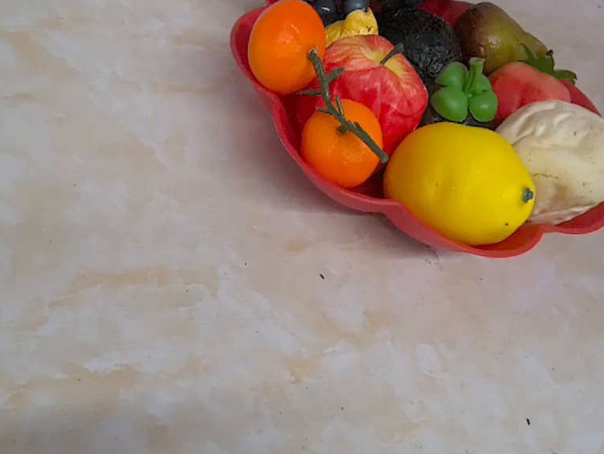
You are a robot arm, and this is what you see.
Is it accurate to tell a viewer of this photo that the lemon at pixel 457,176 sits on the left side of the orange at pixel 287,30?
no
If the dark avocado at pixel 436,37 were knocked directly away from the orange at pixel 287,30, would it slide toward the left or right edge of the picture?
right
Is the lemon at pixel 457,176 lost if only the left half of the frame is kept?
yes
